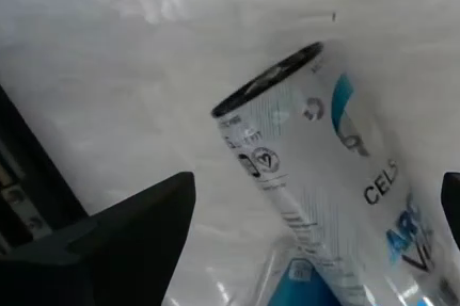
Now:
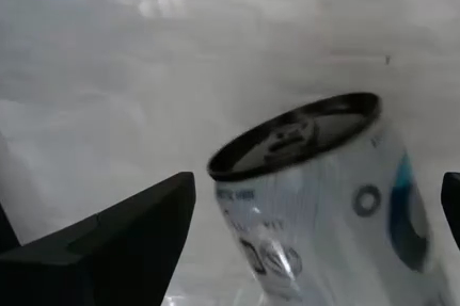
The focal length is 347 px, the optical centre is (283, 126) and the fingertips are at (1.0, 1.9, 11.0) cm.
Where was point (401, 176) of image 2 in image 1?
[340, 89]
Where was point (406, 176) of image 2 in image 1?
[344, 88]
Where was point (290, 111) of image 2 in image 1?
[269, 69]
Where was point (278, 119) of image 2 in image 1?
[259, 76]
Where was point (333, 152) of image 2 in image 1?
[284, 81]
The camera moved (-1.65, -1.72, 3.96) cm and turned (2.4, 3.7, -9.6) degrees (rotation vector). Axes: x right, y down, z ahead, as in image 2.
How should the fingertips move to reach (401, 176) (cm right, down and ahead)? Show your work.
Same point in image 1: (340, 89)
Lens distortion: small
With the camera's turn undone = (340, 89) rotated by (-2.4, -3.7, 9.6) degrees = (321, 112)
Shift in x = 321 - 401 = -80 px
Pixels from centre = 321 - 283 = 38 px
Depth = (focal length * move right - pixels from centre * move ahead) / shift = (347 * (-1.65) - 38 * 3.96) / (-80) = (-572.55 - 150.48) / (-80) = -723.03 / (-80) = 9.0 cm
Right of the camera = (x - centre x) * depth / focal length = (401 - 283) * 9.0 / 347 = 3.1 cm
Down from the camera = (y - centre y) * depth / focal length = (176 - 126) * 9.0 / 347 = 1.3 cm
Offset = (right, down, depth) - fingertips = (3.1, 1.3, 9.0) - (1.0, 1.9, 11.0) = (2.1, -0.6, -2.0) cm
Would closing now pinch that exact spot? maybe
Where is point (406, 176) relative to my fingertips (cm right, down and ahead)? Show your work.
Same point in image 1: (344, 88)
Lens distortion: small
With the camera's turn undone = (344, 88) rotated by (-2.4, -3.7, 9.6) degrees = (325, 112)
Shift in x = 325 - 406 = -81 px
Pixels from centre = 325 - 283 = 42 px
Depth = (focal length * move right - pixels from centre * move ahead) / shift = (347 * (-1.65) - 42 * 3.96) / (-81) = (-572.55 - 166.32) / (-81) = -738.87 / (-81) = 9.1 cm
Right of the camera = (x - centre x) * depth / focal length = (406 - 283) * 9.1 / 347 = 3.2 cm
Down from the camera = (y - centre y) * depth / focal length = (176 - 126) * 9.1 / 347 = 1.3 cm
Offset = (right, down, depth) - fingertips = (3.2, 1.3, 9.1) - (1.0, 1.9, 11.0) = (2.2, -0.6, -1.9) cm
Would closing now pinch that exact spot? maybe
